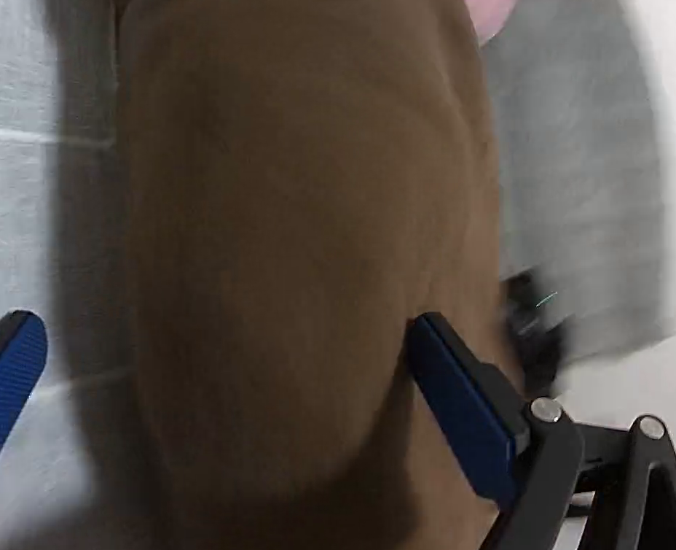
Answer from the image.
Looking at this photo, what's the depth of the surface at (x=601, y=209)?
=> Roughly 43.9 in.
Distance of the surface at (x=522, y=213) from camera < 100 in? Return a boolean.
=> True
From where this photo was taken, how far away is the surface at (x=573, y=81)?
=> Roughly 42.6 in.
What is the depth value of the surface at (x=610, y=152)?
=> Roughly 42.6 in.
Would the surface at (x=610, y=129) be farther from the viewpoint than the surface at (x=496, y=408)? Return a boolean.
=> True
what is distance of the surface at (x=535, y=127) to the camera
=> Roughly 44.4 in.
